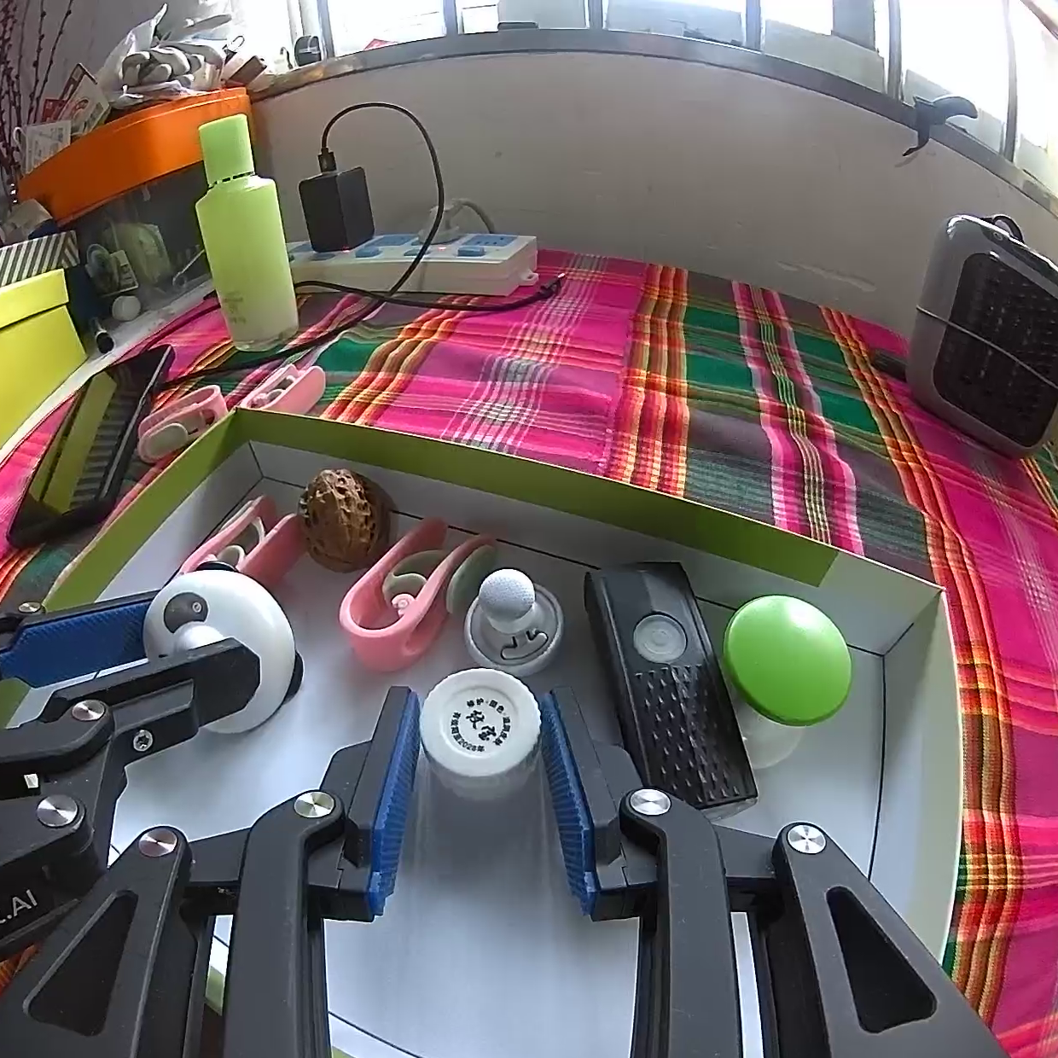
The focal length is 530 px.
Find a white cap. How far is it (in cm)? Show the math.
Position in the image: (480, 722)
Endpoints: (480, 669), (480, 799)
Size in pixels = 799 - 669 = 130 px
Actual size ≈ 2.9 cm
Depth = focal length × actual size / size in pixels = 530 × 2.9 / 130 = 11.8 cm
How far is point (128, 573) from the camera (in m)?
0.147
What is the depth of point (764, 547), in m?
0.122
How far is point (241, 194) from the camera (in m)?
0.215
